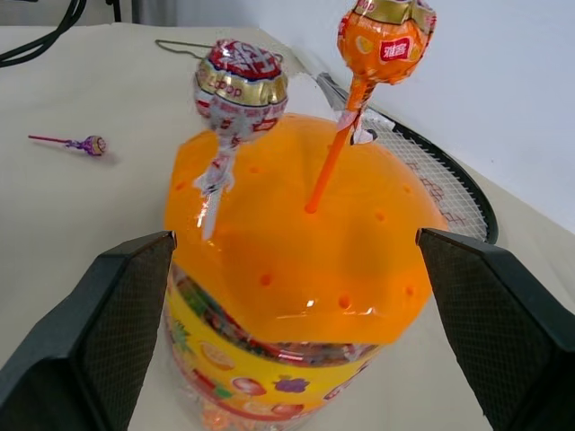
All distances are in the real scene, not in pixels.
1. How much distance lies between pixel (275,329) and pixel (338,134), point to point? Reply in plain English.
Around 7.5 cm, point to point.
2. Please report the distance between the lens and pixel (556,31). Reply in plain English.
It's 48.5 cm away.
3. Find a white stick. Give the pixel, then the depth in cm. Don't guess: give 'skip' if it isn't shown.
(211,215), 12.9 cm
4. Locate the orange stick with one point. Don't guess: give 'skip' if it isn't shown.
(388,35)
